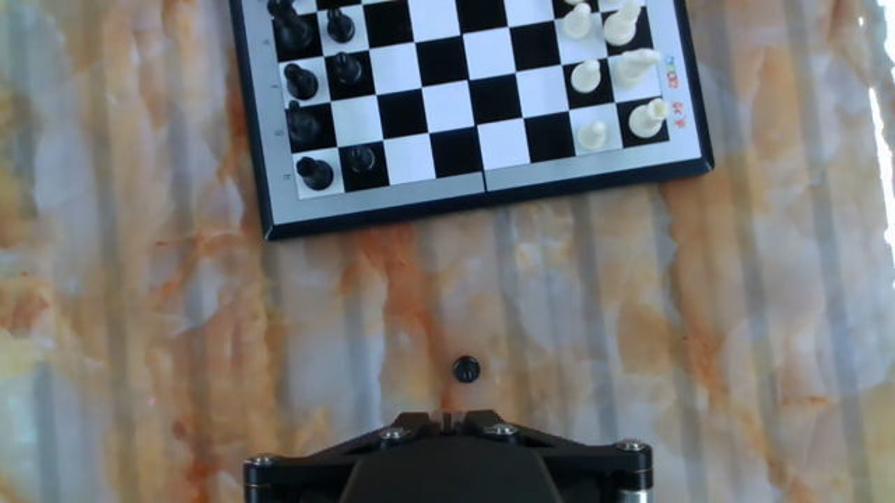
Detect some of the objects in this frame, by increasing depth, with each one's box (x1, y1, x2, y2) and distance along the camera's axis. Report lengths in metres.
1. black chess piece: [296, 156, 334, 191]; 0.288 m
2. black chess piece: [348, 145, 376, 175]; 0.291 m
3. white chess piece: [578, 120, 607, 151]; 0.292 m
4. white chess piece: [629, 98, 668, 138]; 0.292 m
5. black chess piece: [287, 101, 320, 150]; 0.293 m
6. black chess piece: [284, 63, 319, 101]; 0.293 m
7. black chess piece: [333, 52, 364, 85]; 0.295 m
8. white chess piece: [571, 59, 601, 94]; 0.297 m
9. white chess piece: [614, 49, 661, 88]; 0.298 m
10. black chess piece: [327, 8, 355, 43]; 0.302 m
11. chessboard: [231, 0, 713, 239]; 0.306 m

